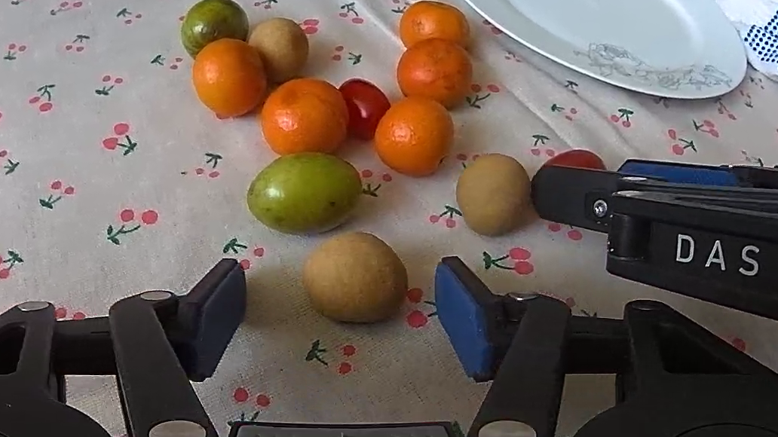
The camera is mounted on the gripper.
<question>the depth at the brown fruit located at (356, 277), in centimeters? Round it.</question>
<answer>about 15 cm</answer>
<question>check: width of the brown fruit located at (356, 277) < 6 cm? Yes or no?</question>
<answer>yes</answer>
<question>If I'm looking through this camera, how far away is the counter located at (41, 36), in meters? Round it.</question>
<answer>about 0.24 m</answer>
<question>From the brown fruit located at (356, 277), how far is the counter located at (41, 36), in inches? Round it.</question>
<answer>about 8 in</answer>
